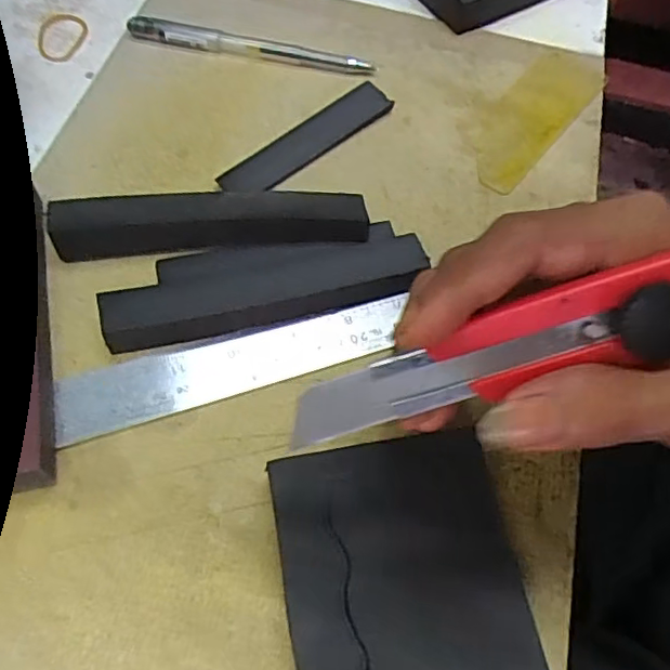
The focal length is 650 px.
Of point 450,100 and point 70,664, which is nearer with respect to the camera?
point 70,664

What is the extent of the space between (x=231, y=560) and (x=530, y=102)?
29.8 centimetres

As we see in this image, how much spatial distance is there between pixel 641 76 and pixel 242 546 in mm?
1049

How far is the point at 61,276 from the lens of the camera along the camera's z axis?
297 millimetres

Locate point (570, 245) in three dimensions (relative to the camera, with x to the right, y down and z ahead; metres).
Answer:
(0.064, -0.024, 0.174)

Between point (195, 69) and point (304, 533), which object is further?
point (195, 69)

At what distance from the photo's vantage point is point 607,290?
0.569ft

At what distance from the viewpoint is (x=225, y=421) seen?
10.52 inches

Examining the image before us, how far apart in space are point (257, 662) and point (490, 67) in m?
0.345

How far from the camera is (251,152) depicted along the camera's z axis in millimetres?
343

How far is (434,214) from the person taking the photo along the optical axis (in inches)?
13.05

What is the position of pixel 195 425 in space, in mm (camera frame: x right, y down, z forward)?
(-57, 37, 265)

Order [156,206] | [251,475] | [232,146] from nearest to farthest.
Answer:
[251,475] < [156,206] < [232,146]

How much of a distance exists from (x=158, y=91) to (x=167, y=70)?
0.065ft

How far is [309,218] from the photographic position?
302 millimetres

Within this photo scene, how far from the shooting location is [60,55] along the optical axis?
14.91 inches

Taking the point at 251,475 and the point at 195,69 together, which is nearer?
the point at 251,475

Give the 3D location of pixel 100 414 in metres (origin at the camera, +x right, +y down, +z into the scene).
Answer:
(-0.096, 0.032, 0.263)

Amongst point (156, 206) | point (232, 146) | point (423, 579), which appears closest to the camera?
point (423, 579)

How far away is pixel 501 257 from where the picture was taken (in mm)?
170

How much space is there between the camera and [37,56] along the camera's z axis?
0.375m

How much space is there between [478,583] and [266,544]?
79 millimetres

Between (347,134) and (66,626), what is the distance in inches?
10.40
